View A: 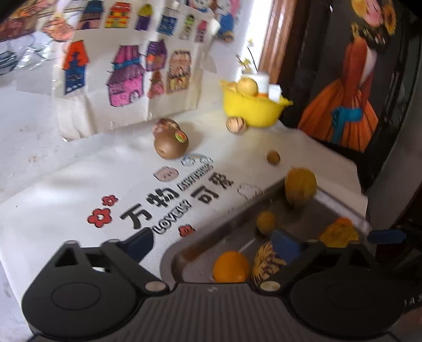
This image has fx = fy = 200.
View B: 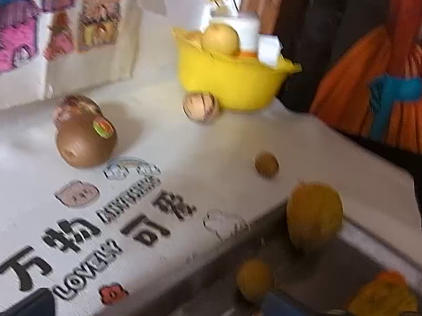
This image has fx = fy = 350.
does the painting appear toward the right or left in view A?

left

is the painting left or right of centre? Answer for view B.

left

